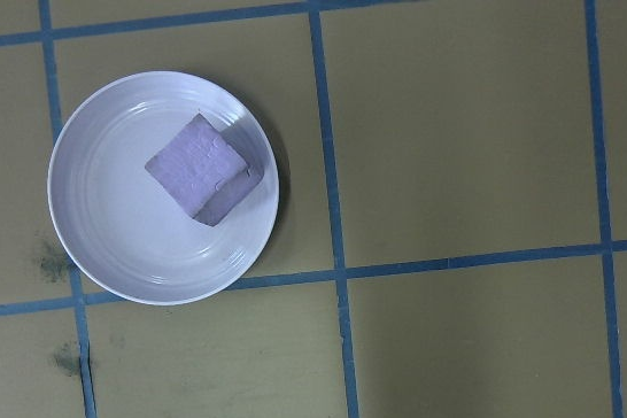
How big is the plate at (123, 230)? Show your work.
Actual size ≈ 19.7 cm
Edge pixels: (163, 71), (163, 303)
Size in the image = 303 - 71 = 232 px
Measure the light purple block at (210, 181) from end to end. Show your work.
Actual size ≈ 7.0 cm
Edge pixels: (171, 141), (234, 205)
Size in the image = sqrt((234 - 171)^2 + (205 - 141)^2) = 90 px
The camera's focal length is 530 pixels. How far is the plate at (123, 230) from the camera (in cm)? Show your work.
Distance = focal length * actual size / size in the image = 530 * 19.7 / 232 = 45.0 cm
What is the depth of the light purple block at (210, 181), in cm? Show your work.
Distance = focal length * actual size / size in the image = 530 * 7.0 / 90 = 41.2 cm
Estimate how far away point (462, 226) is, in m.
0.474
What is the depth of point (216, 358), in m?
0.482
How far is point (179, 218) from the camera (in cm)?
47.4
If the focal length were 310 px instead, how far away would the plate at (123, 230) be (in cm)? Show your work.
Distance = focal length * actual size / size in the image = 310 * 19.7 / 232 = 26.3 cm
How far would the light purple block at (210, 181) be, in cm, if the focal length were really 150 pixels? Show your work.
Distance = focal length * actual size / size in the image = 150 * 7.0 / 90 = 11.7 cm
